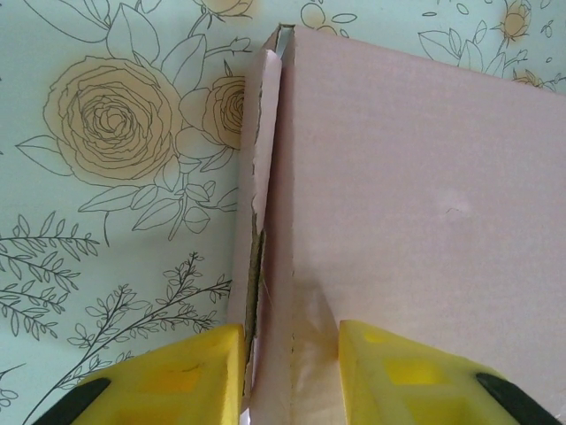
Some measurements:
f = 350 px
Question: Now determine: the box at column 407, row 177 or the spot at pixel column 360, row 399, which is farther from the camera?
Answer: the box at column 407, row 177

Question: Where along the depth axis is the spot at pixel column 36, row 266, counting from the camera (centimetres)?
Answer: 11.0 centimetres

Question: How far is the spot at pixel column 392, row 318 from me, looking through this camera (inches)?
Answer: 4.3 inches

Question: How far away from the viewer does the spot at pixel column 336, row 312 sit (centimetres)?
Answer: 9.9 centimetres

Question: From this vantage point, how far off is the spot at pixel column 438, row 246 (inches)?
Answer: 4.5 inches

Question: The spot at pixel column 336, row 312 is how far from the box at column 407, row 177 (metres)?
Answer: 0.048 metres

